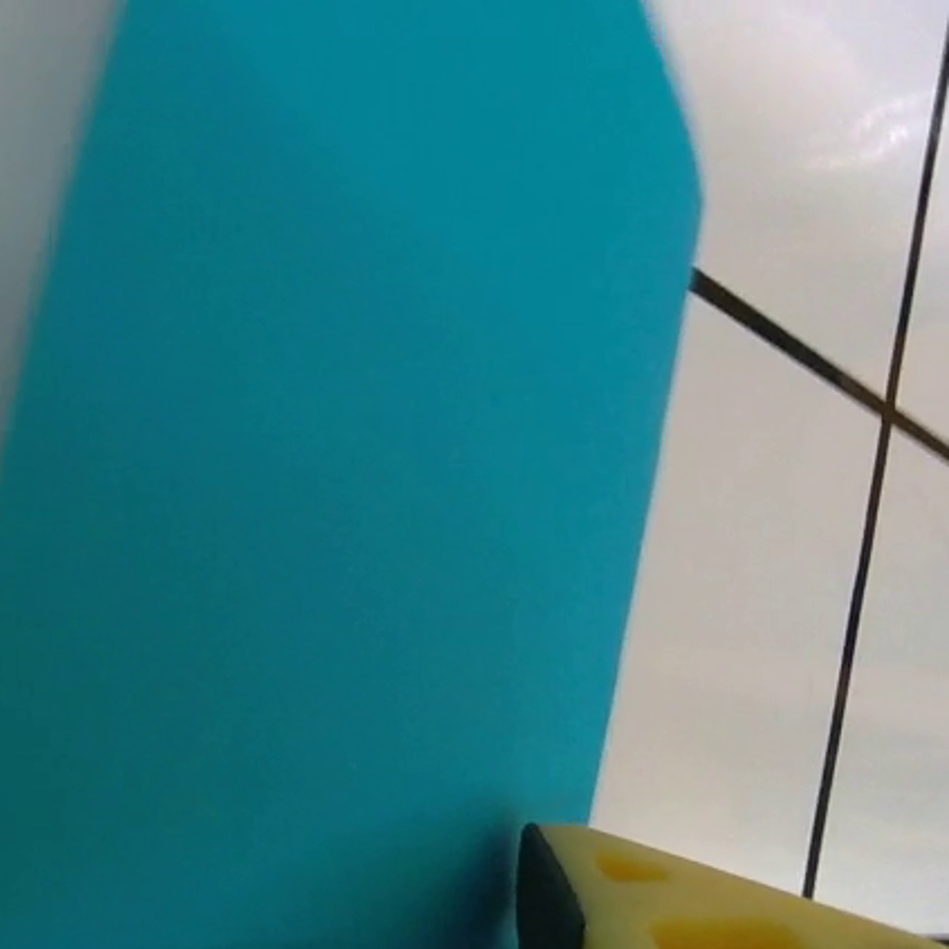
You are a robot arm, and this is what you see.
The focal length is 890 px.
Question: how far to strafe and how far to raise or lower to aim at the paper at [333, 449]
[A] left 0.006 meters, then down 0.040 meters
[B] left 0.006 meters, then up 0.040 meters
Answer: B

